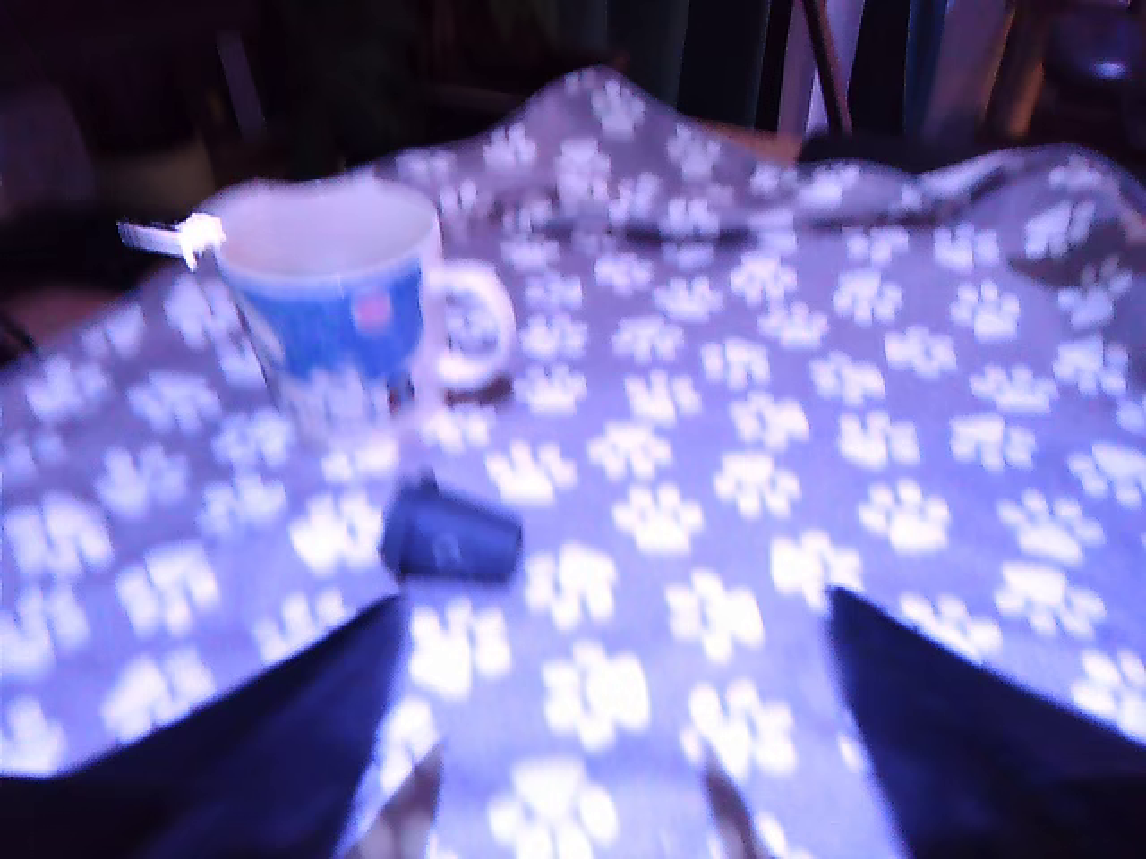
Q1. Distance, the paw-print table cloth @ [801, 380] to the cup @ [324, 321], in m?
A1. About 0.203 m apart.

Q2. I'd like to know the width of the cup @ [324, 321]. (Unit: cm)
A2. Approximately 7.5 cm.

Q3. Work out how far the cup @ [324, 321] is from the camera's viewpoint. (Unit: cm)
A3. About 28.3 cm from the camera.

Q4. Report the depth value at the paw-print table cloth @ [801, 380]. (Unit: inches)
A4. The paw-print table cloth @ [801, 380] sits about 14.2 in away.

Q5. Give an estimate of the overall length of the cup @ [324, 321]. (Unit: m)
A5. Roughly 0.106 m.

